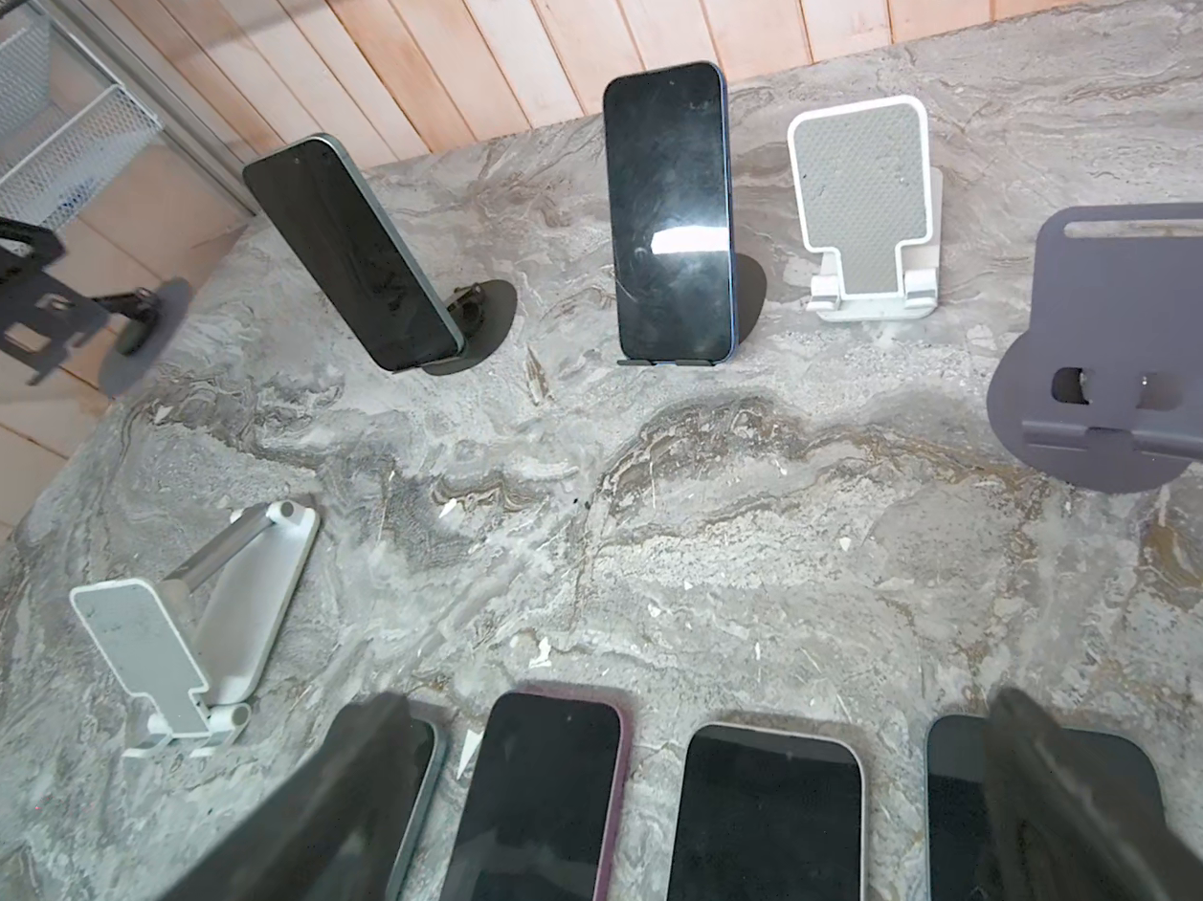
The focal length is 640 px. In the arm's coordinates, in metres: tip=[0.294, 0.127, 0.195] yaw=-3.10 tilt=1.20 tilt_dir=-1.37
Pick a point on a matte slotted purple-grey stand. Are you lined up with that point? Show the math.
Matte slotted purple-grey stand: at (1106, 381)
Spot straight below the gripper: (881, 849)
Offset right in the picture ≈ 0.113 m
Offset up in the picture ≈ 0.123 m
Picture right, in the arm's axes = (cos(yaw), sin(yaw)) = (cos(-3.10), sin(-3.10)) = (-0.999, -0.042)
Picture up, in the arm's axes = (-sin(yaw), cos(yaw)) = (0.042, -0.999)
Move = offset right × picture right + offset up × picture up = 0.113 × (-0.999, -0.042) + 0.123 × (0.042, -0.999) = (-0.108, -0.128) m
Goal = tip + move = (0.294, 0.127) + (-0.108, -0.128) = (0.186, -0.001) m
Length of the move = √((-0.108)² + (-0.128)²) = 0.167 m
Lined up (within 0.02 m)? 0.167 ≥ 0.02, so no
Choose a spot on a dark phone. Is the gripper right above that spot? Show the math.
Dark phone: at (309, 189)
Spot straight below the gripper: (881, 849)
Offset right in the picture ≈ -0.248 m
Offset up in the picture ≈ 0.290 m
Picture right, in the arm's axes = (cos(yaw), sin(yaw)) = (cos(-3.10), sin(-3.10)) = (-0.999, -0.042)
Picture up, in the arm's axes = (-sin(yaw), cos(yaw)) = (0.042, -0.999)
Move = offset right × picture right + offset up × picture up = -0.248 × (-0.999, -0.042) + 0.290 × (0.042, -0.999) = (0.260, -0.279) m
Goal = tip + move = (0.294, 0.127) + (0.260, -0.279) = (0.554, -0.152) m
Length of the move = √(0.260² + (-0.279)²) = 0.381 m
Lined up (within 0.02 m)? 0.381 ≥ 0.02, so no
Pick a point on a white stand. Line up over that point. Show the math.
White stand: at (194, 671)
Spot straight below the gripper: (881, 849)
Offset right in the picture ≈ -0.333 m
Offset up in the picture ≈ 0.080 m
Picture right, in the arm's axes = (cos(yaw), sin(yaw)) = (cos(-3.10), sin(-3.10)) = (-0.999, -0.042)
Picture up, in the arm's axes = (-sin(yaw), cos(yaw)) = (0.042, -0.999)
Move = offset right × picture right + offset up × picture up = -0.333 × (-0.999, -0.042) + 0.080 × (0.042, -0.999) = (0.336, -0.066) m
Goal = tip + move = (0.294, 0.127) + (0.336, -0.066) = (0.630, 0.061) m
Length of the move = √(0.336² + (-0.066)²) = 0.342 m
Lined up before the move (within 0.02 m)? 0.342 ≥ 0.02, so no
